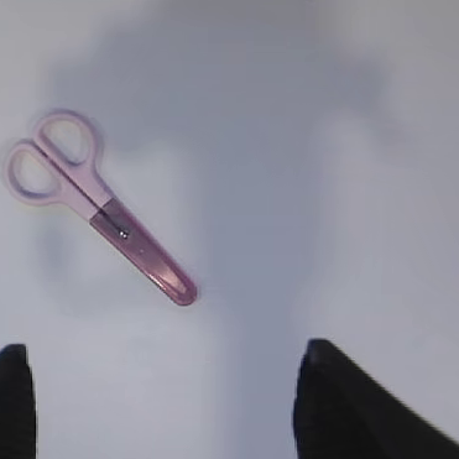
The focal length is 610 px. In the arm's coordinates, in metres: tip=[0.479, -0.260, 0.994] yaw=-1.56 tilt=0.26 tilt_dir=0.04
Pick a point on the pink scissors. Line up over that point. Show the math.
Pink scissors: pixel (99, 205)
Going straight down, the gripper lands at: (159, 217)
Offset right in the picture ≈ -0.031 m
Offset up in the picture ≈ 0.006 m
Picture right, in the arm's axes = (cos(yaw), sin(yaw)) = (cos(-1.56), sin(-1.56)) = (0.011, -1.000)
Picture up, in the arm's axes = (-sin(yaw), cos(yaw)) = (1.000, 0.011)
Move = offset right × picture right + offset up × picture up = -0.031 × (0.011, -1.000) + 0.006 × (1.000, 0.011) = (0.006, 0.031) m
Target = tip + move = (0.479, -0.260) + (0.006, 0.031) = (0.485, -0.229) m
Length of the move = √(0.006² + 0.031²) = 0.032 m
Lined up before moving (within 0.02 m)? 0.032 ≥ 0.02, so no
